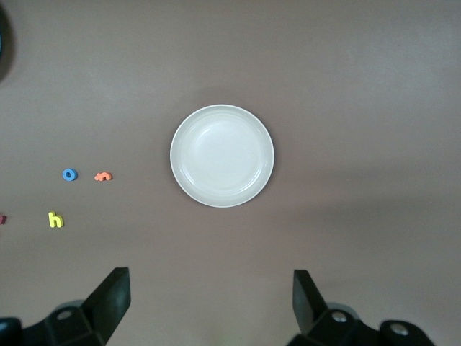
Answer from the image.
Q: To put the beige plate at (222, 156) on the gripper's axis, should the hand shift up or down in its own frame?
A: Up.
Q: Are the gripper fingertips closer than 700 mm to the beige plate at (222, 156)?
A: Yes.
